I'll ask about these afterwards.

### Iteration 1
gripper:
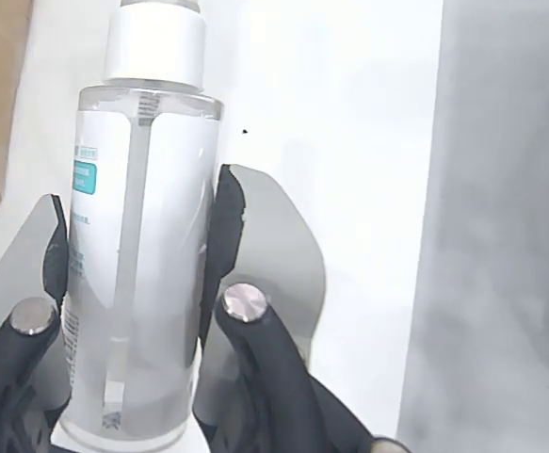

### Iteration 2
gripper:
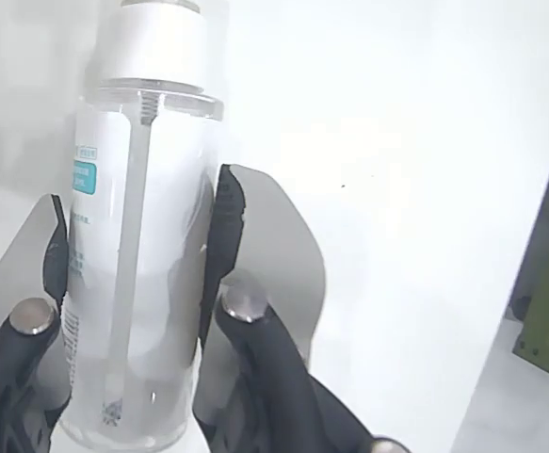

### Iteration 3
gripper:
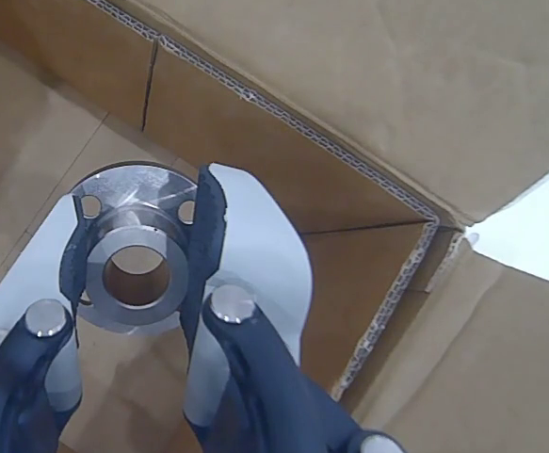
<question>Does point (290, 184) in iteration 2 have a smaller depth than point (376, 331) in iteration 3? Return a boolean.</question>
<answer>true</answer>
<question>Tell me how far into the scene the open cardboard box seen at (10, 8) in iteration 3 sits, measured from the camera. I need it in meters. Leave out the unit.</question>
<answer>0.230</answer>
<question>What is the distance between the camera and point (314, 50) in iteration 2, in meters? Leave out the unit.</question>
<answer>0.165</answer>
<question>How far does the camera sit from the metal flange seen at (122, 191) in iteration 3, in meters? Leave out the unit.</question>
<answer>0.127</answer>
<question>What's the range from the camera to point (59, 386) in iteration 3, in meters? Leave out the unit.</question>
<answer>0.081</answer>
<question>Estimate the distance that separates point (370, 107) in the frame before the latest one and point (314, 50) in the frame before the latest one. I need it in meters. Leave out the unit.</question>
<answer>0.028</answer>
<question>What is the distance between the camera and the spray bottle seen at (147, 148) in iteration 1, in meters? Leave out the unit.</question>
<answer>0.100</answer>
